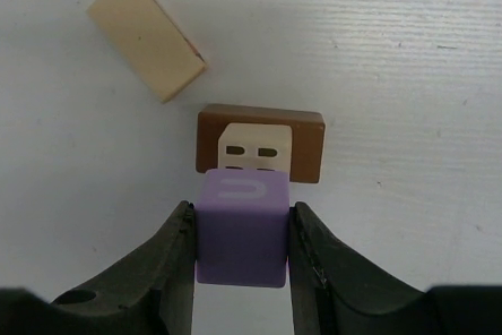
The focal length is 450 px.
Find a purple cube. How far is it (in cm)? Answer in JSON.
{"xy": [241, 208], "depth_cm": 13.3}
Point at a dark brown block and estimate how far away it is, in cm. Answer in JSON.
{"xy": [306, 126], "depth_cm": 20.5}
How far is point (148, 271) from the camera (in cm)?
8.8
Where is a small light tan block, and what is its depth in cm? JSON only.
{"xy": [126, 13], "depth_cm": 21.5}
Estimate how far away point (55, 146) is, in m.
0.250
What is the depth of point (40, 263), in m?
0.268
